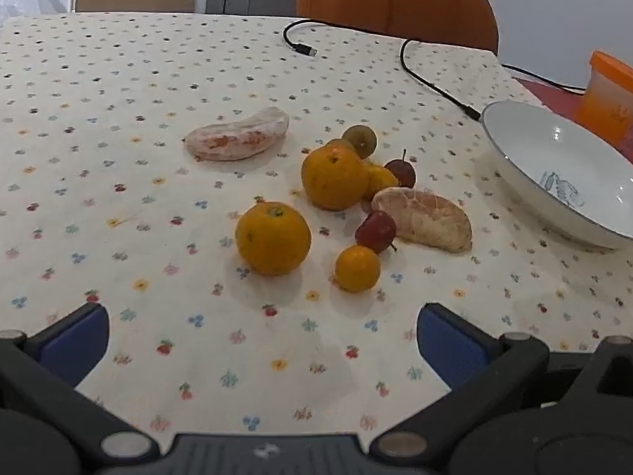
Relative to the empty white bowl near (x=575, y=177), is the camera's pointing error a rightward one?
[A] yes [B] no
[B]

On which side should I place a label so it stays clear of the empty white bowl near (x=575, y=177), left or right?
[A] right [B] left
[B]

